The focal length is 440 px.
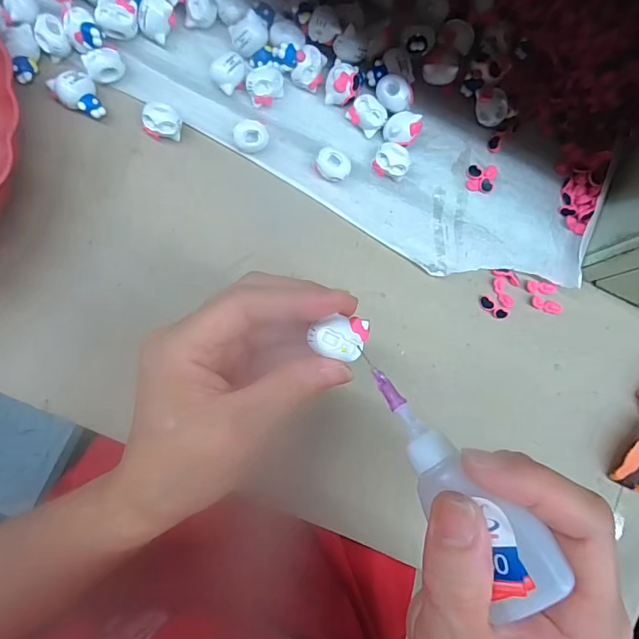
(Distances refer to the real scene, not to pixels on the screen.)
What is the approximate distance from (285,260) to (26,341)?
0.177 meters

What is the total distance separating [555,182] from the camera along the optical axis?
1.108ft

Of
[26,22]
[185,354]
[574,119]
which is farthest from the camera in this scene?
[574,119]

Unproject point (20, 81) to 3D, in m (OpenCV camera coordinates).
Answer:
(-0.201, -0.159, 0.295)

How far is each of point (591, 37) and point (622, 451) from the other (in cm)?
31.2

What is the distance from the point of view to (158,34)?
0.981 feet

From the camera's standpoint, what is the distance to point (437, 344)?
0.329 m

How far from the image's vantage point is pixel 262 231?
1.049 feet

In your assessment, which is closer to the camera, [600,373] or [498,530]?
[498,530]

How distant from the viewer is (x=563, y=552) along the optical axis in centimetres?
13.9

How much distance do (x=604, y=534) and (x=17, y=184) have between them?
14.34 inches

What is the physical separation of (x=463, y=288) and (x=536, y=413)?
0.364 ft

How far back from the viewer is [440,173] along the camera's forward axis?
0.329 m

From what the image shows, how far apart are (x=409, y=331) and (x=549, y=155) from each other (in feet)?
0.575

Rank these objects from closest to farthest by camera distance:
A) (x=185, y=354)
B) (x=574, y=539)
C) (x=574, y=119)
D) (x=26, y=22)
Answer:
(x=574, y=539), (x=185, y=354), (x=26, y=22), (x=574, y=119)

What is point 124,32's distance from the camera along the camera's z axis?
296 mm

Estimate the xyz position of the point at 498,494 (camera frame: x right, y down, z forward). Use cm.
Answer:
(5.8, 5.6, 14.2)

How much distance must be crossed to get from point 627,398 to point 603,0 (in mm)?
298

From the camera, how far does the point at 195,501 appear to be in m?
0.183

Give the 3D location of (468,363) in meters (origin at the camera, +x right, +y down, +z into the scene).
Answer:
(0.113, 0.033, 0.332)

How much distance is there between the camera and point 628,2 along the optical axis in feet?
1.053

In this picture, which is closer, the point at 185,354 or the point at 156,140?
the point at 185,354

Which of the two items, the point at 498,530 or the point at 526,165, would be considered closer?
the point at 498,530
